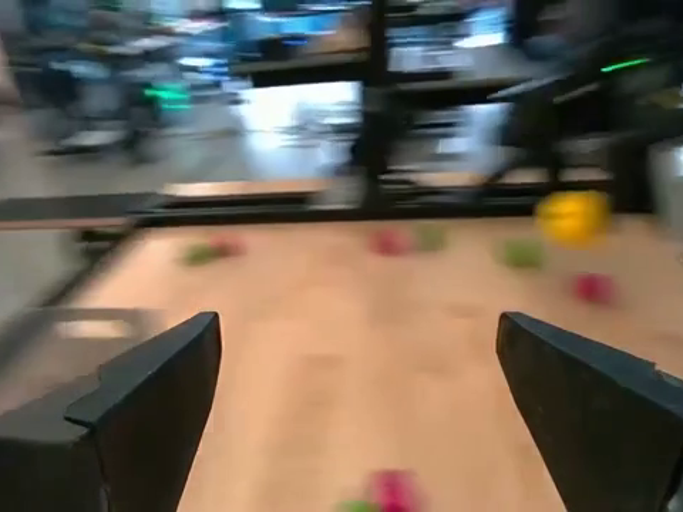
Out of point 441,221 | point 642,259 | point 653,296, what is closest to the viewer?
point 653,296

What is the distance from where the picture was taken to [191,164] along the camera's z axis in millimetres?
3699

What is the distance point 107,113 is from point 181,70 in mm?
802

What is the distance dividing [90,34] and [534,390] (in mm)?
4806

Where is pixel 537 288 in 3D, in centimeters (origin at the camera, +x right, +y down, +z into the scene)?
(20.8, 3.4, 50.1)

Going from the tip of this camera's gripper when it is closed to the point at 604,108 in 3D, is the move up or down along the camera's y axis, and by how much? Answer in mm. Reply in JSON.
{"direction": "up", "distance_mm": 143}

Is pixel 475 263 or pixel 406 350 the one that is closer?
pixel 406 350

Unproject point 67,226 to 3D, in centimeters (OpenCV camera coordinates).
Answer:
(-175.0, -18.6, 285.1)

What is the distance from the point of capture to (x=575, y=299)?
0.48m

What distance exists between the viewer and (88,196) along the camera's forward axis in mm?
3241

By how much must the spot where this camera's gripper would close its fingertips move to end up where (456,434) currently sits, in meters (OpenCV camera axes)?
(0.081, 0.114, 0.239)

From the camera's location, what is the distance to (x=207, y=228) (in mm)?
698

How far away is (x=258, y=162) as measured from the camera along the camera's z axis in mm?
3578

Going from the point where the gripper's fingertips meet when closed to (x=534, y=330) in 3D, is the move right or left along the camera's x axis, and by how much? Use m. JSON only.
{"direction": "right", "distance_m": 0.033}

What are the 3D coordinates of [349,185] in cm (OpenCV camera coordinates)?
(1.1, -11.2, 73.9)

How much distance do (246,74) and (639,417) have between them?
4.168 feet

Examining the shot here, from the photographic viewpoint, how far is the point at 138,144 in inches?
157.36

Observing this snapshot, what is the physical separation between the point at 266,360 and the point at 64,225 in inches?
117.42

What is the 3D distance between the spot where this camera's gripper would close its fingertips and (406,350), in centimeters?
33.4

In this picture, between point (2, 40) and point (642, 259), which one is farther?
point (2, 40)

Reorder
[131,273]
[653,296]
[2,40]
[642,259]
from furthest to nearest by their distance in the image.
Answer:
[2,40] > [131,273] > [642,259] > [653,296]

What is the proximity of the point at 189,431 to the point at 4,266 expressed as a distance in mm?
3061

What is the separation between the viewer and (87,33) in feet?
12.71

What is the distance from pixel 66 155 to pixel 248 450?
4.79 metres

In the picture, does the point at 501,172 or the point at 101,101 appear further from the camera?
the point at 101,101

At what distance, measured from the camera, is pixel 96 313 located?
387 mm

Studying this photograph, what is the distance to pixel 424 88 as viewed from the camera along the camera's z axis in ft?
3.63
